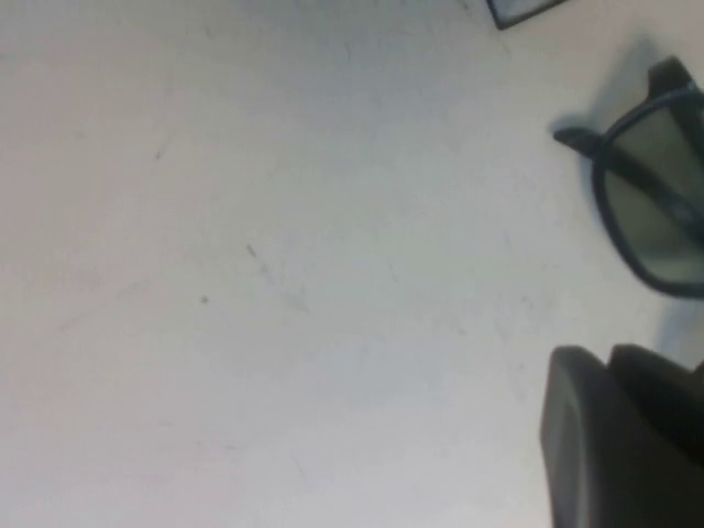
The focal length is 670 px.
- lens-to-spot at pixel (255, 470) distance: 0.238 m
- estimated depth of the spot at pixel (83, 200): 0.236 m
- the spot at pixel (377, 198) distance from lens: 0.233 m
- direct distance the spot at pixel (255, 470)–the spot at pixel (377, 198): 0.105 m
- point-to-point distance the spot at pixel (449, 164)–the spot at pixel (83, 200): 0.129 m
